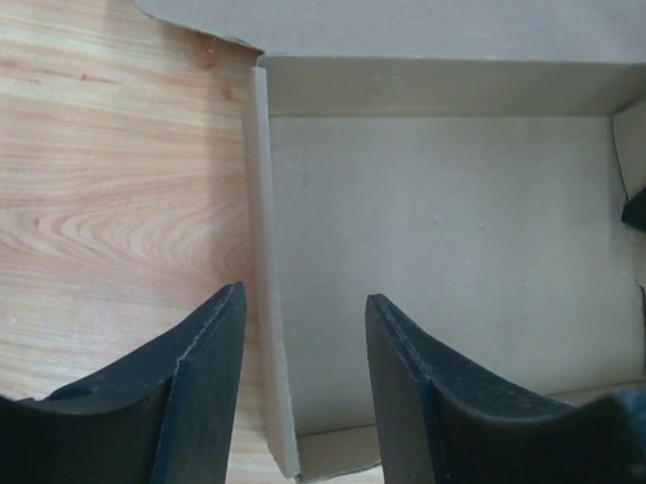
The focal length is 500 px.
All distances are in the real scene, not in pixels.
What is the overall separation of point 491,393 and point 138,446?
0.051m

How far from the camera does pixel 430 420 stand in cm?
7.6

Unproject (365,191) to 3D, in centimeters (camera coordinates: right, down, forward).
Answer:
(2.5, -2.9, 29.7)

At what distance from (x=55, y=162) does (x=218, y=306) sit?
0.179 m

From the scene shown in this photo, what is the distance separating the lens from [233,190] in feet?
0.905

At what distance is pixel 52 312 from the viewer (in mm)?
244

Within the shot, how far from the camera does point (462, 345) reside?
301 millimetres

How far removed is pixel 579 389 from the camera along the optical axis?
317 mm

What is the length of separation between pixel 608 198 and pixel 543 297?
86 mm

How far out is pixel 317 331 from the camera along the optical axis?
278 mm

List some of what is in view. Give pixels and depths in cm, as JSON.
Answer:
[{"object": "box floor", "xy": [452, 259], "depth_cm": 30.6}]

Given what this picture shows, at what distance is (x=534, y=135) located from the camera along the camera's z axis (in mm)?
332

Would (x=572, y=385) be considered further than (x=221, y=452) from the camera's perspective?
Yes

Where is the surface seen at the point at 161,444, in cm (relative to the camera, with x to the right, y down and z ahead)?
(-2.4, 3.0, 7.2)

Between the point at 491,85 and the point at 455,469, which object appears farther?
the point at 491,85

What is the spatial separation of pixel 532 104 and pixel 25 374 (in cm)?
32.7

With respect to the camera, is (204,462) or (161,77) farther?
(161,77)

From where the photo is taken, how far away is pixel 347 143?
0.977ft
